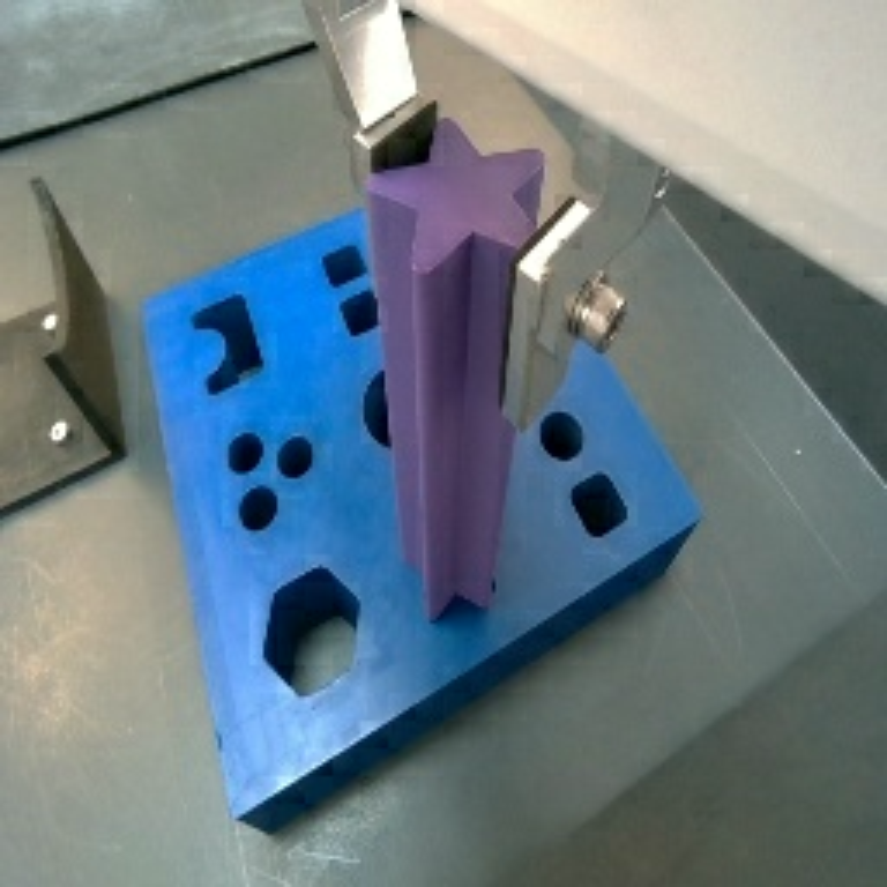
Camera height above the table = 27.9 cm
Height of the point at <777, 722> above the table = 2.0 cm
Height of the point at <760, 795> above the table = 3.3 cm
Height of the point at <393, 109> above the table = 20.0 cm
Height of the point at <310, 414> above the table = 4.9 cm
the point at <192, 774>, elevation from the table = 0.0 cm
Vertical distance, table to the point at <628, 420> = 4.9 cm
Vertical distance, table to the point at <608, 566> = 4.9 cm
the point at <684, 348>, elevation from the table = 0.0 cm
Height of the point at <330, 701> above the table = 4.9 cm
